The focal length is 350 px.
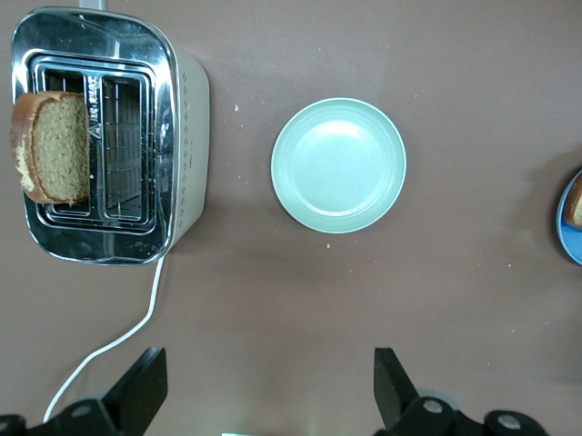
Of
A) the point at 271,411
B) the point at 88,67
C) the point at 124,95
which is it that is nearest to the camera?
the point at 88,67

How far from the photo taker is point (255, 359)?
0.61 metres

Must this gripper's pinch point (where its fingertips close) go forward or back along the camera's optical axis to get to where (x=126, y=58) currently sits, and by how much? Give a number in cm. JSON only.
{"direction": "forward", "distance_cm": 15.6}

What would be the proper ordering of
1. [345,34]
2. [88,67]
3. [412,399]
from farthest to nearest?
1. [345,34]
2. [88,67]
3. [412,399]

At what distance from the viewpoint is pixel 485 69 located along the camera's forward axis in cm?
51.1

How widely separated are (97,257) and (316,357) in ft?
1.33

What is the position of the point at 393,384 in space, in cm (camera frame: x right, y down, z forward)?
(3.4, 5.5, 11.9)

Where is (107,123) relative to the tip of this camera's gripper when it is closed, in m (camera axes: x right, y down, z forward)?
(-0.176, -0.161, 0.185)

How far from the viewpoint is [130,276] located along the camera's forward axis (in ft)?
1.86

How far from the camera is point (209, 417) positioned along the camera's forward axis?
2.108ft

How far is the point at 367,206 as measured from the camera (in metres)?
0.54

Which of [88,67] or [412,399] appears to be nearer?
[412,399]

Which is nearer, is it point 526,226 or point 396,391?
point 396,391

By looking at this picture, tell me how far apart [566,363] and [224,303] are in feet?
2.08

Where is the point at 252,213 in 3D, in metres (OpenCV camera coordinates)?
(-0.065, -0.014, 0.550)

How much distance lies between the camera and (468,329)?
0.62 m

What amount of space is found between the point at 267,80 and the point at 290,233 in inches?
9.12

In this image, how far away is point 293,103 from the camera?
51.2 cm

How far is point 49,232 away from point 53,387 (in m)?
0.41

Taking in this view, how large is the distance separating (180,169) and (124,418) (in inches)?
11.26

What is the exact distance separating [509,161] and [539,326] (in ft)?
1.02

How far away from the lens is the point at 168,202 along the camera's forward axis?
36.1cm

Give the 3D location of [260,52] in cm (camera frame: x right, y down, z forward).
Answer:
(-4.7, -23.9, 49.3)

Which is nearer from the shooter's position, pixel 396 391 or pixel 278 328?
pixel 396 391

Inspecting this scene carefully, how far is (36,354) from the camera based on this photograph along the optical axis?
59.6cm

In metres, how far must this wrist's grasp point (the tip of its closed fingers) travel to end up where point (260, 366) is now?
0.50

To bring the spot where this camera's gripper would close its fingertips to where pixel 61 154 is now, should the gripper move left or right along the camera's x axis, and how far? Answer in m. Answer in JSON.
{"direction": "left", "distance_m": 0.210}
